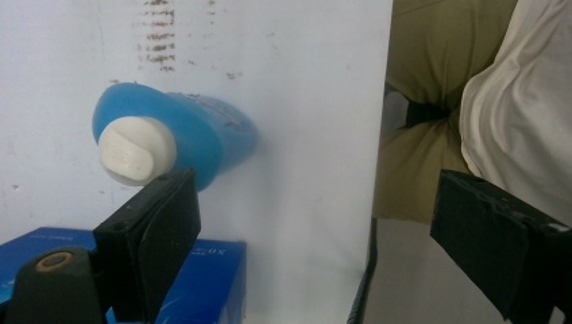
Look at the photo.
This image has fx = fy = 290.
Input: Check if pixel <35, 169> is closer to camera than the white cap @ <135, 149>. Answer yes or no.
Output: no
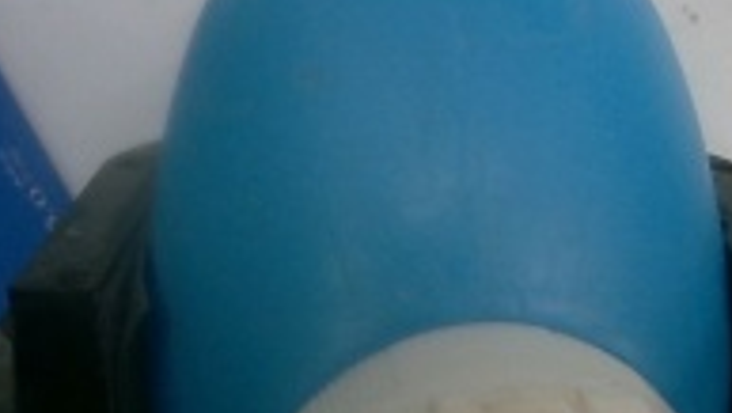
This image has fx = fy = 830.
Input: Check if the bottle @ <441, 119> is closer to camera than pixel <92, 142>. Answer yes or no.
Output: yes
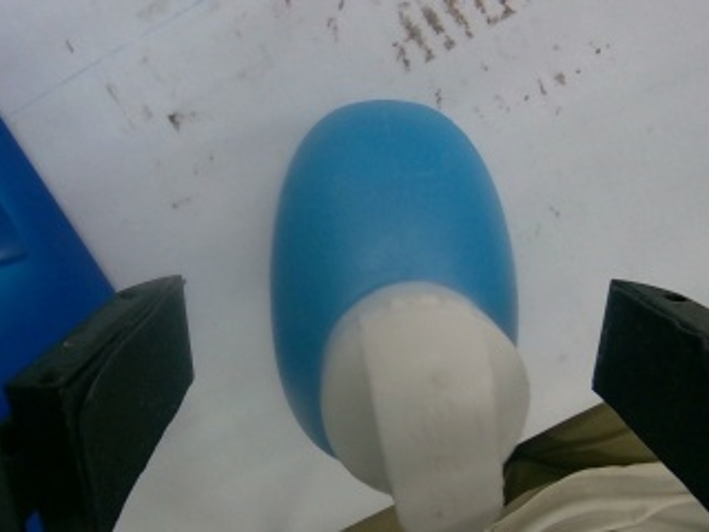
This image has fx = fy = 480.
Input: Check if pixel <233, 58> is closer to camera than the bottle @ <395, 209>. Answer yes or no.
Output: no
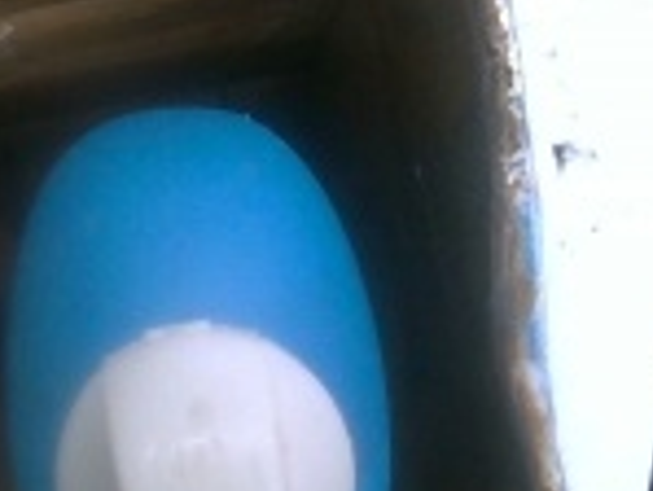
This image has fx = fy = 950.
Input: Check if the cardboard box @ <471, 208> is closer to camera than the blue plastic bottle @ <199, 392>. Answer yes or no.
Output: no
